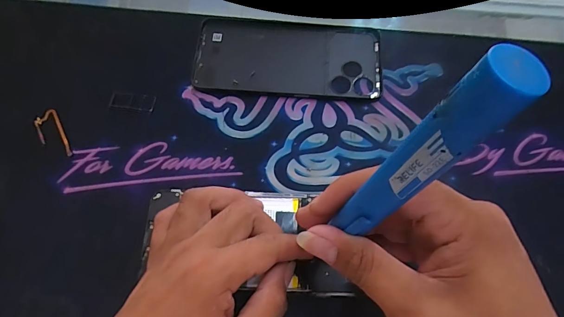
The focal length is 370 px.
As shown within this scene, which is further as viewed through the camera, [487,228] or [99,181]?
[99,181]

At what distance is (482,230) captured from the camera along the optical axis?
0.536 ft

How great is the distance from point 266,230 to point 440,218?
0.114m

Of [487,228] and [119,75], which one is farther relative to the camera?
[119,75]

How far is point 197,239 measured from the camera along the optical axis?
22.0 centimetres

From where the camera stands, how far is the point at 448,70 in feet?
1.088

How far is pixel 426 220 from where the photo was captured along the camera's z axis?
0.174m

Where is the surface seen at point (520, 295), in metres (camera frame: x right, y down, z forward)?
(0.100, 0.058, 0.155)

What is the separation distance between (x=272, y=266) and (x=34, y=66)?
0.917ft

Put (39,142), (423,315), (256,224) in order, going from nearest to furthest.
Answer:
(423,315) < (256,224) < (39,142)

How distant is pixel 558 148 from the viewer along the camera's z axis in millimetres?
304

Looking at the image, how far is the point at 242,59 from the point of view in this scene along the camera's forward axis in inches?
13.13

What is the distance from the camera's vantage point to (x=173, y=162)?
0.980 feet

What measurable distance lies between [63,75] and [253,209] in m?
0.221

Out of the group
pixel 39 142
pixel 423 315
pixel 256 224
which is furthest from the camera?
pixel 39 142

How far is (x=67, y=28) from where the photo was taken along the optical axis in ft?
1.158

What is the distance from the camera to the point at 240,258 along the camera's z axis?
21.1 centimetres

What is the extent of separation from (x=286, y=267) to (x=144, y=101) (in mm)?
189

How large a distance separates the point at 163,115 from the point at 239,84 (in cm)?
7.0

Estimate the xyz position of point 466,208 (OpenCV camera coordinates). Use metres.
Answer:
(0.085, 0.023, 0.170)

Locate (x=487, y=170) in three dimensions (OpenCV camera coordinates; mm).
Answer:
(166, 10, 298)

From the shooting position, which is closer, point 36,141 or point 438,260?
point 438,260

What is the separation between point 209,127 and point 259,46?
0.090 m
